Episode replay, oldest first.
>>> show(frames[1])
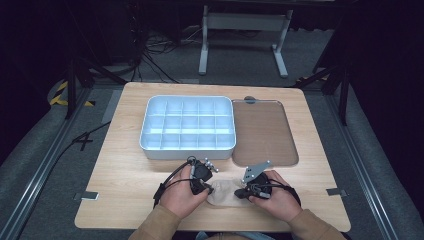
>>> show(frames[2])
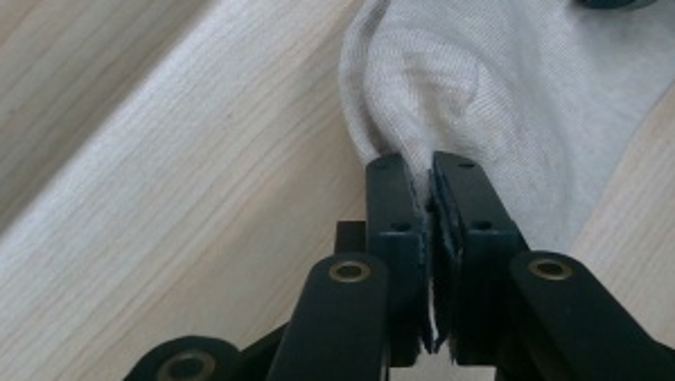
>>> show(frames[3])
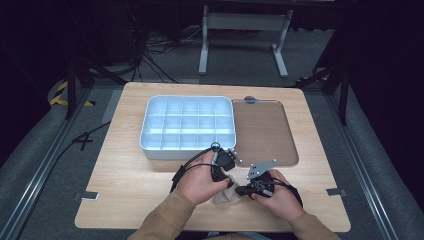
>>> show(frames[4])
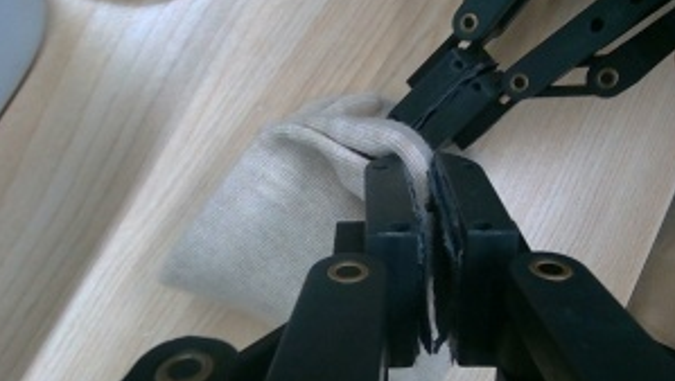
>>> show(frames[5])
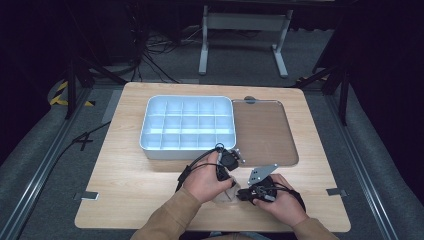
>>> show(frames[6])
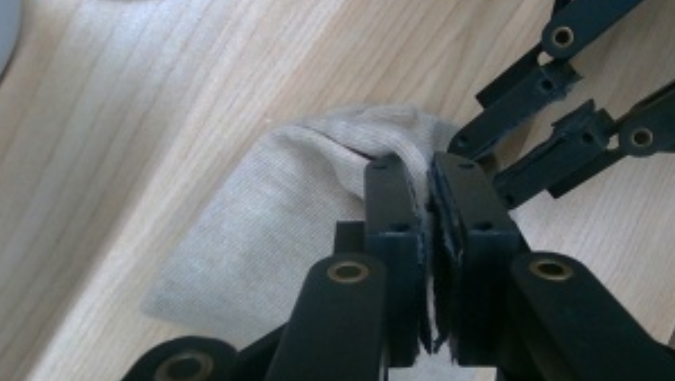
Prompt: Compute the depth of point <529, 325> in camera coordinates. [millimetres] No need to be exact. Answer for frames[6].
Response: 66 mm

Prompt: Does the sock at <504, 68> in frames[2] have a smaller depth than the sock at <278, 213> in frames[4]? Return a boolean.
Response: true

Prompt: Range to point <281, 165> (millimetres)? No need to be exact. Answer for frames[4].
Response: 141 mm

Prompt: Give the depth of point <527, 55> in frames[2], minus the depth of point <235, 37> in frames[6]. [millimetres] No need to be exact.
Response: -33 mm

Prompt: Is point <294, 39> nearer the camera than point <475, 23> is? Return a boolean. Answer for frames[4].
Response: false

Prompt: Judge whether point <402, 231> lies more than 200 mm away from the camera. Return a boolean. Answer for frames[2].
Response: false

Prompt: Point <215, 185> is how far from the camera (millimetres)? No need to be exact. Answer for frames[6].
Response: 147 mm

